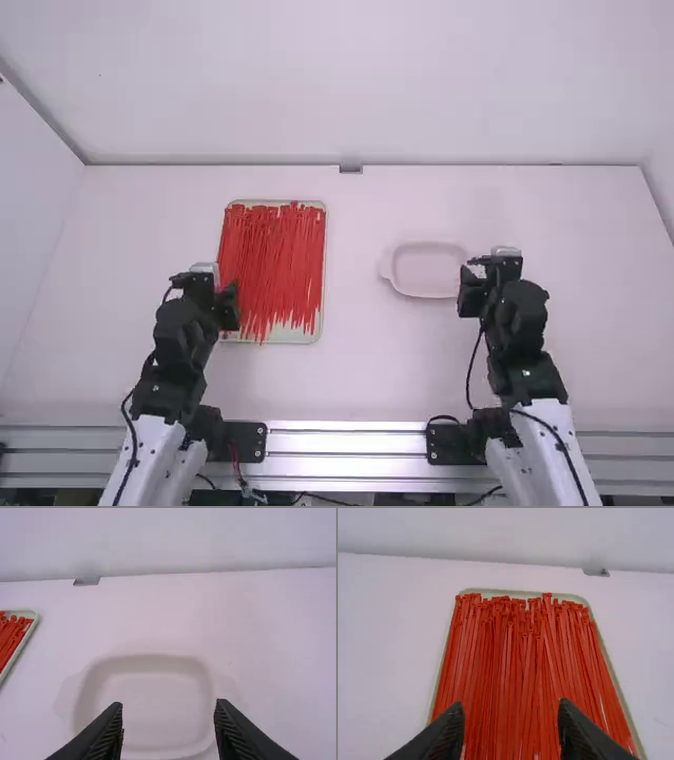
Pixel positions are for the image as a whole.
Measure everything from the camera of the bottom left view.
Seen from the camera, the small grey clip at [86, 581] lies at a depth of 52.4 centimetres.
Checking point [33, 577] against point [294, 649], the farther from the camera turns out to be point [33, 577].
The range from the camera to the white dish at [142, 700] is 30.8 centimetres.
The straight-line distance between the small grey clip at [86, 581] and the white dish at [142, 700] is 36.1 centimetres.
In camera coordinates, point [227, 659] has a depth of 34.5 centimetres.
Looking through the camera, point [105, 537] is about 46.5 centimetres away.
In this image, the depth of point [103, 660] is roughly 31.4 centimetres.
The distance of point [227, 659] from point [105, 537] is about 37.6 centimetres.
